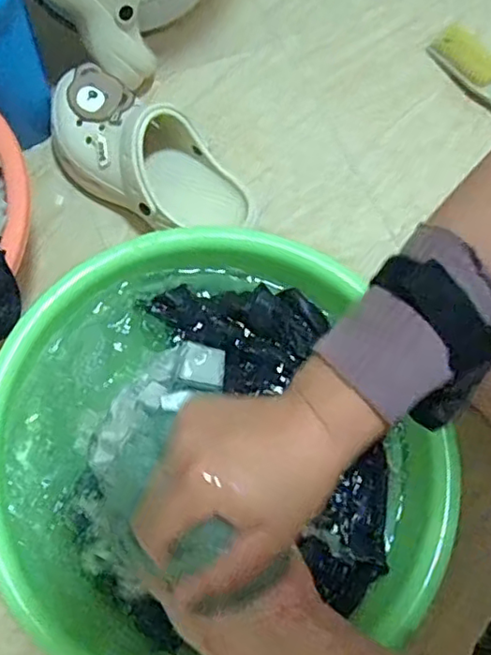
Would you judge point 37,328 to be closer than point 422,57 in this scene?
Yes

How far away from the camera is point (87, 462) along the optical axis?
493mm

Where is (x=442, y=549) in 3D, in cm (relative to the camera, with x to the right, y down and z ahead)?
(14.4, 16.4, 47.2)

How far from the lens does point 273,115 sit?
0.712m

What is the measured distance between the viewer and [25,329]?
479 millimetres

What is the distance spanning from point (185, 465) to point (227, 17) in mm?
645

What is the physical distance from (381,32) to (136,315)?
520 mm

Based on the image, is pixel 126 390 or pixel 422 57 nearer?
pixel 126 390

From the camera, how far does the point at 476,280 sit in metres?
0.316

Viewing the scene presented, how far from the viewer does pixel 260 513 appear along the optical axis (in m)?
0.312

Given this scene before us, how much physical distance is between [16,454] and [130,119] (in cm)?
34.4

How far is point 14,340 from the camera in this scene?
47.7 centimetres

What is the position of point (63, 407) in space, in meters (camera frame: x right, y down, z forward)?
(-0.152, 0.066, 0.487)

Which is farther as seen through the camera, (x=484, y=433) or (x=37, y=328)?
(x=484, y=433)

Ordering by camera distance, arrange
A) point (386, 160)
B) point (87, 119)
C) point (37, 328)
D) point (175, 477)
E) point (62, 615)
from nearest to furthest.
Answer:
point (175, 477)
point (62, 615)
point (37, 328)
point (87, 119)
point (386, 160)

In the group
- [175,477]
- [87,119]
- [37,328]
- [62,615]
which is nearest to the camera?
[175,477]

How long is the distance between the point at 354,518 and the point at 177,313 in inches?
8.81

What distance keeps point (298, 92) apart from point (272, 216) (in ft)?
0.567

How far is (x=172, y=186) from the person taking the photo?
2.031 ft

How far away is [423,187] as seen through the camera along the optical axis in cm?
69.5

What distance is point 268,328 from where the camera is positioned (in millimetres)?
540

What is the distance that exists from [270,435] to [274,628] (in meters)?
0.100

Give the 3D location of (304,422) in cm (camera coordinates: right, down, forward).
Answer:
(3.0, 5.1, 33.2)
